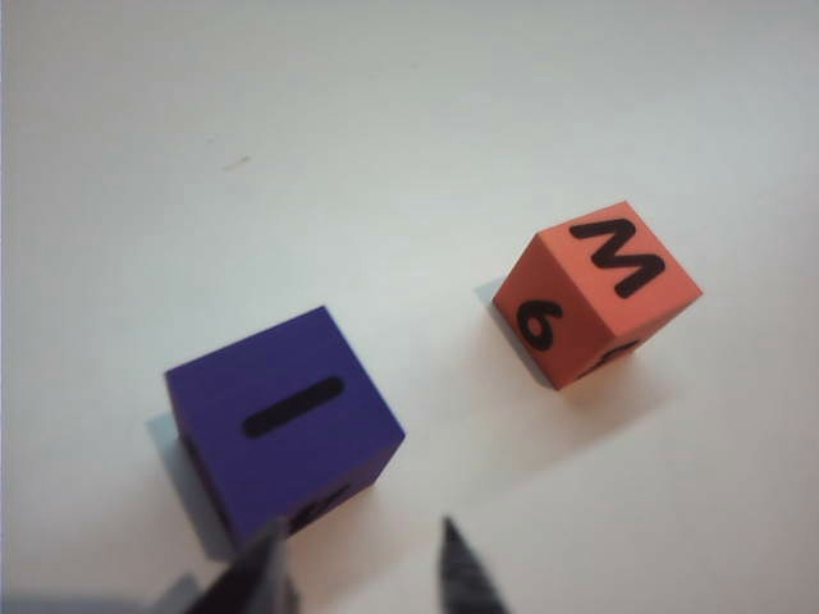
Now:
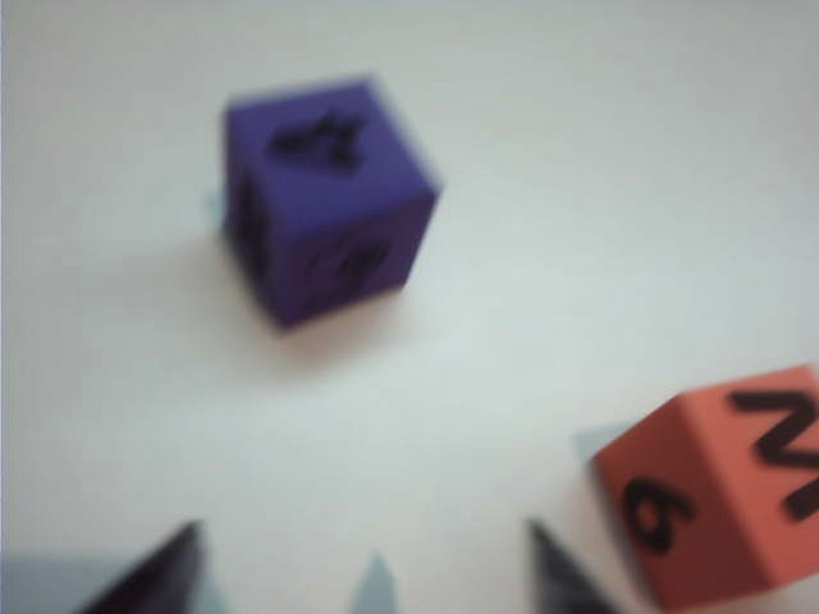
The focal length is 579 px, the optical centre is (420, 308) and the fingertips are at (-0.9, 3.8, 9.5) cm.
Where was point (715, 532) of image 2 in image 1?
[576, 320]
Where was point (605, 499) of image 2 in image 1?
[505, 324]
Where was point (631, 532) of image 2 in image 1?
[526, 341]
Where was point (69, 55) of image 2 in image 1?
out of view
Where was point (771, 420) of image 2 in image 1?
[602, 239]
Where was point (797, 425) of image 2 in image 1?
[621, 239]
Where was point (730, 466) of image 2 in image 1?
[577, 273]
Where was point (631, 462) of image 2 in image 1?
[517, 293]
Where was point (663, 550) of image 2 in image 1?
[548, 345]
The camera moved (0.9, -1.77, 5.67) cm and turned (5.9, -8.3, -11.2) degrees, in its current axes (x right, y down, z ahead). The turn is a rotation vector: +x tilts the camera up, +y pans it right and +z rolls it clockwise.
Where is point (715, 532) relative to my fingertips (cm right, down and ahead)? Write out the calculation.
Match in image 1: (576, 320)
Lens distortion: small
Without the rotation = (576, 320) rotated by (-5.9, 8.3, 11.2) degrees = (660, 423)
Disparity in y = 423 - 532 = -109 px
Pixels from centre = 423 - 308 = 115 px
Depth = (focal length * move down - pixels from centre * move ahead) / disparity = (579 * (-1.77) - 115 * 5.67) / (-109) = (-1024.83 - 652.05) / (-109) = -1676.88 / (-109) = 15.4 cm
Right of the camera = (x - centre x) * depth / focal length = (715 - 420) * 15.4 / 579 = 7.8 cm
Down from the camera = (y - centre y) * depth / focal length = (532 - 308) * 15.4 / 579 = 6.0 cm
From the fingertips = (right, down, depth) - fingertips = (7.8, 6.0, 15.4) - (-0.9, 3.8, 9.5) = (8.7, 2.2, 5.9) cm
Between the fingers? no
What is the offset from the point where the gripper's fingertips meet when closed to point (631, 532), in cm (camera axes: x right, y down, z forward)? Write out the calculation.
Match in image 1: (526, 341)
Lens distortion: small
Without the rotation = (526, 341) rotated by (-5.9, 8.3, 11.2) degrees = (602, 433)
Disparity in y = 433 - 532 = -99 px
Pixels from centre = 433 - 308 = 125 px
Depth = (focal length * move down - pixels from centre * move ahead) / disparity = (579 * (-1.77) - 125 * 5.67) / (-99) = (-1024.83 - 708.75) / (-99) = -1733.58 / (-99) = 17.5 cm
Right of the camera = (x - centre x) * depth / focal length = (631 - 420) * 17.5 / 579 = 6.4 cm
Down from the camera = (y - centre y) * depth / focal length = (532 - 308) * 17.5 / 579 = 6.8 cm
From the fingertips = (right, down, depth) - fingertips = (6.4, 6.8, 17.5) - (-0.9, 3.8, 9.5) = (7.3, 3.0, 8.0) cm
Between the fingers? no
